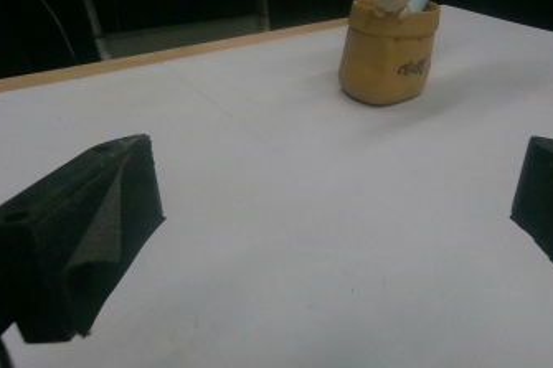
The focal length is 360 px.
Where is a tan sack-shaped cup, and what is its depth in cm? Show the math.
Position in the image: (385, 63)
Edges: (377, 105), (394, 16)
Size in pixels = √((394 - 377)² + (105 - 16)²) = 91 px
Actual size ≈ 7.2 cm
Distance = focal length × actual size / size in pixels = 360 × 7.2 / 91 = 28.5 cm
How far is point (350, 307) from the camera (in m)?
0.15
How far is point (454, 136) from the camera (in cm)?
27.6
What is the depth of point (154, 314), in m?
0.15
